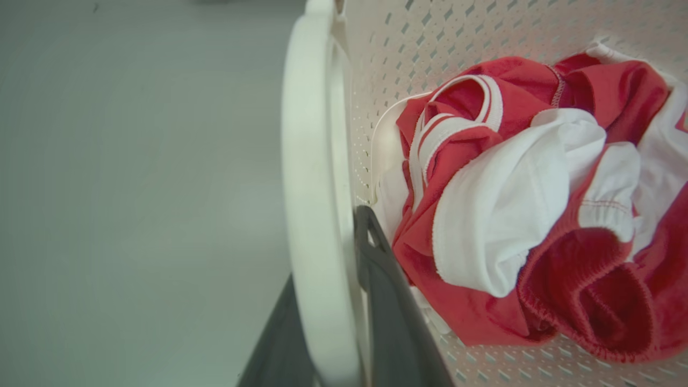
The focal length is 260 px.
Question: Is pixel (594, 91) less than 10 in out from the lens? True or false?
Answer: true

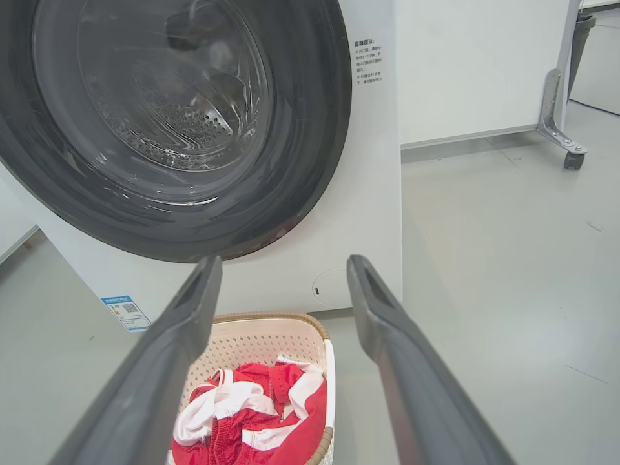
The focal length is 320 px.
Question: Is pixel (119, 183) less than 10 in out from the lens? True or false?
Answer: false

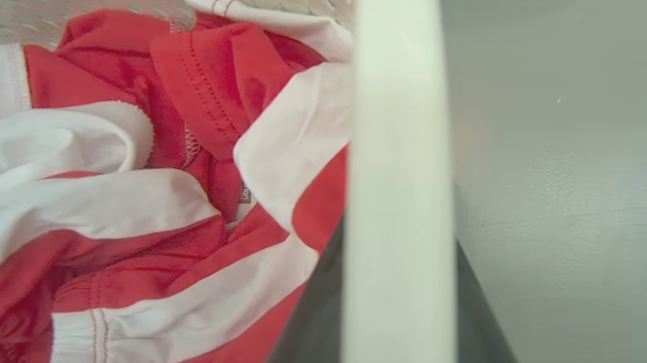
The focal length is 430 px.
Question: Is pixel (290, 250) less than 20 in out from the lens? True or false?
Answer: true

